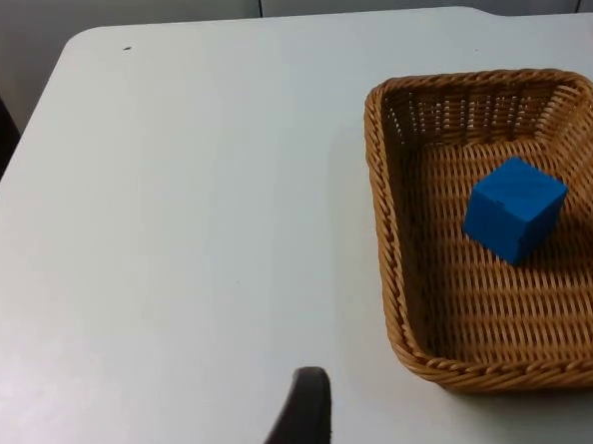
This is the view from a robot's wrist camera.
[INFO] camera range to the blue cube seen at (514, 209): 44.4 centimeters.
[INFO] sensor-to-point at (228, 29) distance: 76.7 centimeters.
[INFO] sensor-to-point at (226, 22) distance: 77.9 centimeters.
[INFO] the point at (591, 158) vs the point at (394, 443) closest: The point at (394, 443).
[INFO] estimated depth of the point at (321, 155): 59.6 centimeters.
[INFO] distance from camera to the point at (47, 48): 91.3 centimeters.
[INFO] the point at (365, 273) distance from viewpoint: 49.4 centimeters.
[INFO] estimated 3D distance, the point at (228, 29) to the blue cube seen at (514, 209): 46.4 centimeters.
